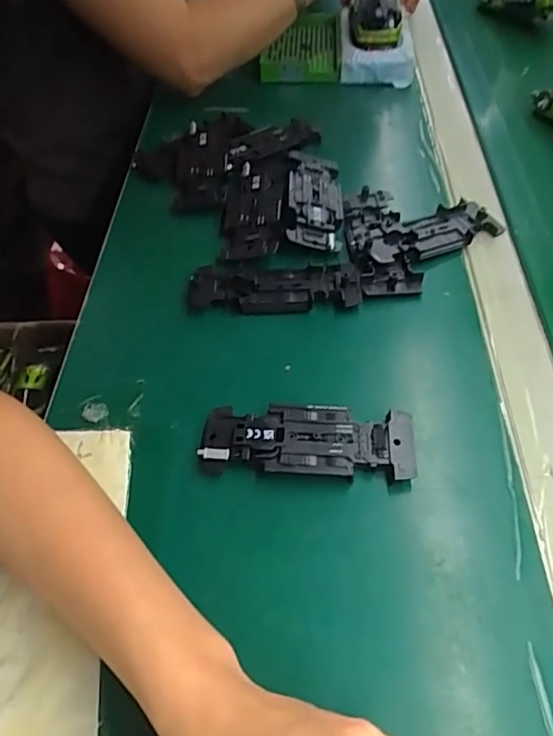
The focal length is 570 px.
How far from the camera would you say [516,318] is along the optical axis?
1.345 ft

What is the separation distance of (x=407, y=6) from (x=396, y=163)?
261mm

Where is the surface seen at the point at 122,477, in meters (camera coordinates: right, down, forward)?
(-0.094, 0.067, 0.350)

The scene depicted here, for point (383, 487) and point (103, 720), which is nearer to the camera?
point (103, 720)

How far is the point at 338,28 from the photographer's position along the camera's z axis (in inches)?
25.79

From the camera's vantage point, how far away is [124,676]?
0.816 feet

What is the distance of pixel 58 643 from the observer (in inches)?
11.31

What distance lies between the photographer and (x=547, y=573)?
30.3 centimetres

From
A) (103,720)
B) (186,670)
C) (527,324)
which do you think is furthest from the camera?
(527,324)

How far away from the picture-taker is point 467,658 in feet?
0.914

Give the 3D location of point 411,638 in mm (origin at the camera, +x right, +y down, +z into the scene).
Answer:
(68, 136, 286)

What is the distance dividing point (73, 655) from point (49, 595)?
0.115ft

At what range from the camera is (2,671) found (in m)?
0.278

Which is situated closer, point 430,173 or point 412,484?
point 412,484

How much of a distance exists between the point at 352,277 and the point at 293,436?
5.83 inches

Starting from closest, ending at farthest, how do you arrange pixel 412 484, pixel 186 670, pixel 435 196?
pixel 186 670 → pixel 412 484 → pixel 435 196

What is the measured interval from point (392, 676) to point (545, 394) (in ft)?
0.664

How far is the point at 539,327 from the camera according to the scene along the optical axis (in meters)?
0.407

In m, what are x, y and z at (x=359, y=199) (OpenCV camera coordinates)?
(0.071, -0.145, 0.488)

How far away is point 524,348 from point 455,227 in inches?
4.94

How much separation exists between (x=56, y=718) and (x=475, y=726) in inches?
7.68

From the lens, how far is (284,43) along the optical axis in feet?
1.975

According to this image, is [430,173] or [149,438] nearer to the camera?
[149,438]
